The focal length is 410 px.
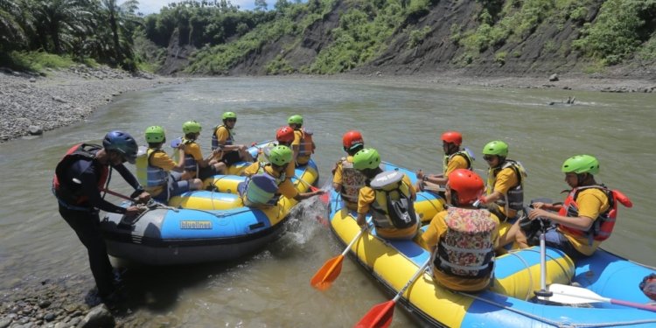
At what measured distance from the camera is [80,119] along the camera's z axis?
15047 mm

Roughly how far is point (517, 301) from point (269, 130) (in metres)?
12.0

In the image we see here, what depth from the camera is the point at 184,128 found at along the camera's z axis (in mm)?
6617

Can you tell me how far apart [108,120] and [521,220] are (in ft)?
50.1

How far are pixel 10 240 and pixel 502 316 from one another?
6.17 metres

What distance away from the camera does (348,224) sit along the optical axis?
532 centimetres

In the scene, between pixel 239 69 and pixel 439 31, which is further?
pixel 239 69

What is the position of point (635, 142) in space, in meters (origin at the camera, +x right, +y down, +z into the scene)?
(8.58, -0.61, 11.46)

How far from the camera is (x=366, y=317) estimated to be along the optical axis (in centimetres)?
374

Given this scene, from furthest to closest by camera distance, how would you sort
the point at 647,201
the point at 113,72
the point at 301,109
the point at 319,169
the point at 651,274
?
the point at 113,72 → the point at 301,109 → the point at 319,169 → the point at 647,201 → the point at 651,274

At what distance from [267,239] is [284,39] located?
7367 cm

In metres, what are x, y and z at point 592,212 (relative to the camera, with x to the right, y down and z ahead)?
(2.49, 0.45, 3.86)

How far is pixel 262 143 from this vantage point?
9281 mm

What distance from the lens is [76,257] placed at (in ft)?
17.1

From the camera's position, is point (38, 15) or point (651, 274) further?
point (38, 15)

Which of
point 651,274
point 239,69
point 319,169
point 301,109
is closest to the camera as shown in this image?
point 651,274

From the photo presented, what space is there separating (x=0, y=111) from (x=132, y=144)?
11339 millimetres

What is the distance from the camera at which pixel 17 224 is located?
20.1 ft

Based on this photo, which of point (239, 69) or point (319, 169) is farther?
point (239, 69)

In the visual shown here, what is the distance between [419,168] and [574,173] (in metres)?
5.67

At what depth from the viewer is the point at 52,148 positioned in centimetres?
1059

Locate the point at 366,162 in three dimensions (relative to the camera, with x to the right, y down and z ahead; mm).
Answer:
(418, -19, 4414)

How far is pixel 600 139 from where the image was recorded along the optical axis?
11984 millimetres
